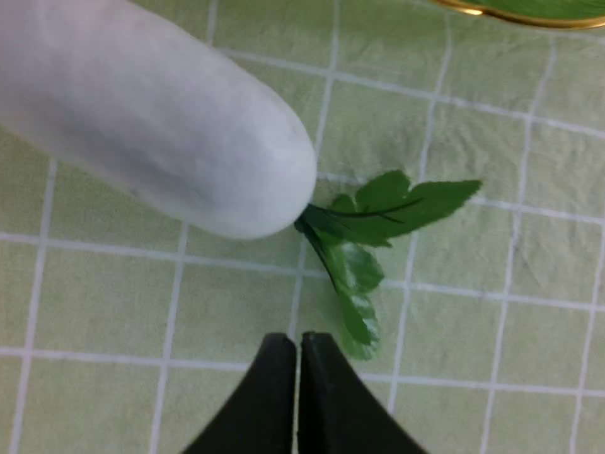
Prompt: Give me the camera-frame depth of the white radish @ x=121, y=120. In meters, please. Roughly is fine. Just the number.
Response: 0.16

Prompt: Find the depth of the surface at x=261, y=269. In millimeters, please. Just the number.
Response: 222

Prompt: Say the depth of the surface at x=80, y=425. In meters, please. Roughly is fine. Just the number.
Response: 0.21

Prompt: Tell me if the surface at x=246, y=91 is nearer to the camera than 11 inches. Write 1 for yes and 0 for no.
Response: 1

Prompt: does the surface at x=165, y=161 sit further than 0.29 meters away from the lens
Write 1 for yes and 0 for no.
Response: 0

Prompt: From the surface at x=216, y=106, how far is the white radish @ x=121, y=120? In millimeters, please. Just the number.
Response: 27

